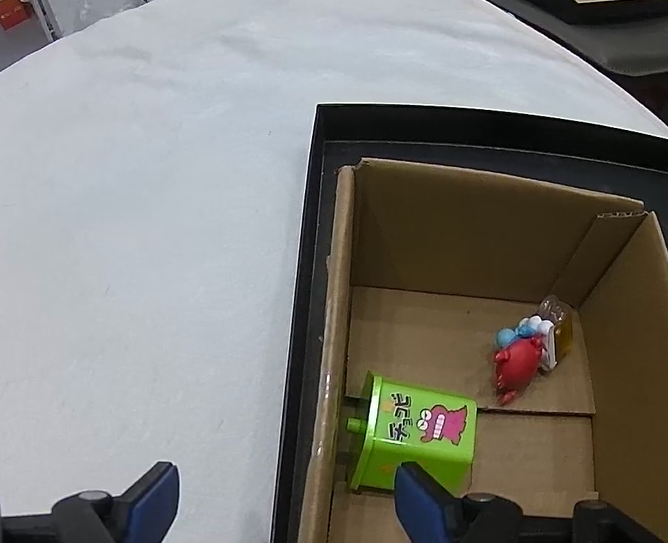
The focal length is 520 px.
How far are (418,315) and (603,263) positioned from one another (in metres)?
0.105

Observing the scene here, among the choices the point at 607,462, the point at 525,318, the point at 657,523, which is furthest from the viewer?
the point at 525,318

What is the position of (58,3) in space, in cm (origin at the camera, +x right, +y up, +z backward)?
(-73.3, 78.8, -116.6)

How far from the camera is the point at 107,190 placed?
36.6 centimetres

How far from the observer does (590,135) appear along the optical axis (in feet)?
1.133

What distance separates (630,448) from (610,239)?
0.330ft

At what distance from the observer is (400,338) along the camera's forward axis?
0.891ft

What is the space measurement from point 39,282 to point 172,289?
0.104 meters

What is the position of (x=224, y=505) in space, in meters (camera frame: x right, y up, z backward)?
(-0.054, -0.115, -0.234)

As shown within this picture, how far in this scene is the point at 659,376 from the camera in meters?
0.192

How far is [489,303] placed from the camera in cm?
28.2

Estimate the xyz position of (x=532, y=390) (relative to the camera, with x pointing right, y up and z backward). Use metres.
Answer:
(0.104, -0.059, -0.252)

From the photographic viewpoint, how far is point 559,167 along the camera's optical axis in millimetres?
356

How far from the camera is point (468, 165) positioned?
0.356 meters

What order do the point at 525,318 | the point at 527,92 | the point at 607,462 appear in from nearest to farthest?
the point at 607,462, the point at 525,318, the point at 527,92

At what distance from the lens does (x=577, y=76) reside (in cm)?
43.1

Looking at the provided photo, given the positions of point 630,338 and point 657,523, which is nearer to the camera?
point 657,523

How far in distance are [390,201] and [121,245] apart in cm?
19.5

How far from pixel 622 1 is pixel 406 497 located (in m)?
0.692

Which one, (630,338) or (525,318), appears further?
(525,318)

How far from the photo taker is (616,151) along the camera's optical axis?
0.352 m

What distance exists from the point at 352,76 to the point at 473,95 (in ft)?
0.340

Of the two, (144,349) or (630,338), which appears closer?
(630,338)
